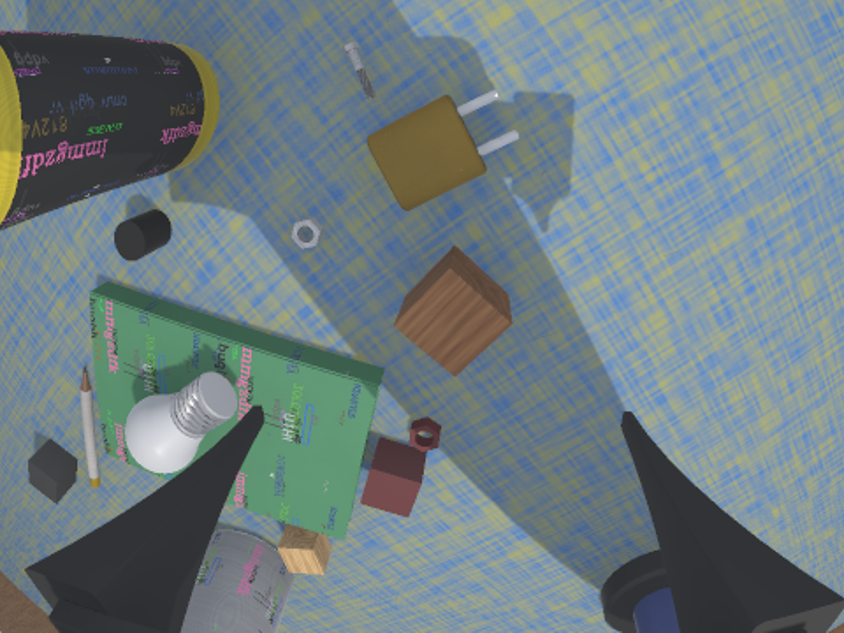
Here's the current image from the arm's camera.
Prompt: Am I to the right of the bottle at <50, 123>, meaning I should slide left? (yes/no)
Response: yes

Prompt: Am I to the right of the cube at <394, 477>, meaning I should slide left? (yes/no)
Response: yes

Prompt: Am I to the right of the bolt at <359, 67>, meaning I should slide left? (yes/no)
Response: yes

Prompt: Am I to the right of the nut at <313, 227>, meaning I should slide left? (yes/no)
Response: yes

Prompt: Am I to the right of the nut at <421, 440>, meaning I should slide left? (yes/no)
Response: yes

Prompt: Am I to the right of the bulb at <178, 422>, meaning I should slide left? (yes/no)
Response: yes

